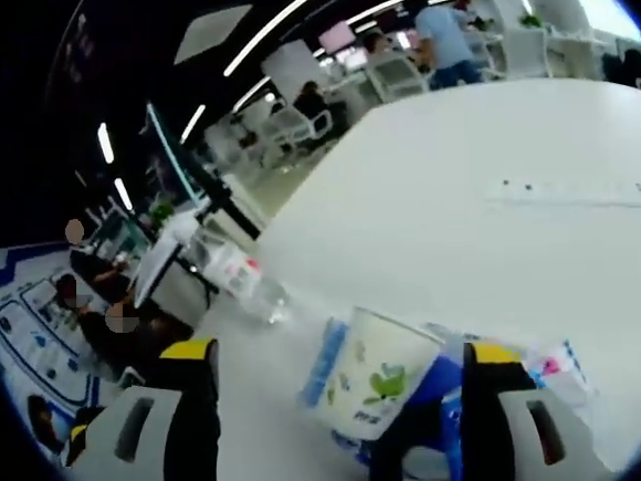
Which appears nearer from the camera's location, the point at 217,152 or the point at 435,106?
the point at 435,106

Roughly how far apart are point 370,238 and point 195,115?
5.482 meters

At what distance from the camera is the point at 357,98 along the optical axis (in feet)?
9.652

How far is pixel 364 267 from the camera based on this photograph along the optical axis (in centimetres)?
28.5

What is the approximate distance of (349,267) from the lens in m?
0.299

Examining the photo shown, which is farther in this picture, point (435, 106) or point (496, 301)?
point (435, 106)

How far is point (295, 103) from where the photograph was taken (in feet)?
8.640

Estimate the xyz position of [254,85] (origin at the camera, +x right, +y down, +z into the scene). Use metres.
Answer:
(-1.506, -3.378, 4.192)

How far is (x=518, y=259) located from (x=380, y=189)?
255 mm

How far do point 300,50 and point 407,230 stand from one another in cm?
523.2

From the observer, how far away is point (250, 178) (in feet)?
14.313

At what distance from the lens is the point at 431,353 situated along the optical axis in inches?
4.31

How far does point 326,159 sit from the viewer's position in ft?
2.102

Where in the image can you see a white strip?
(569, 194)

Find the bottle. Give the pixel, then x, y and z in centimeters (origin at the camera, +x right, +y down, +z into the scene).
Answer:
[243, 281], at (-8.9, 4.7, 26.0)

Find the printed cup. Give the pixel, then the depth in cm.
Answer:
(376, 386), 11.2 cm

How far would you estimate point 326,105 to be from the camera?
2.740 metres

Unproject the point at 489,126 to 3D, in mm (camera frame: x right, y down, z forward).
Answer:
(321, -223, 327)

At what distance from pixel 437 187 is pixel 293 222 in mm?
286

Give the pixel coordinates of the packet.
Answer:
[558, 372]

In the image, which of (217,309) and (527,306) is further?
(217,309)
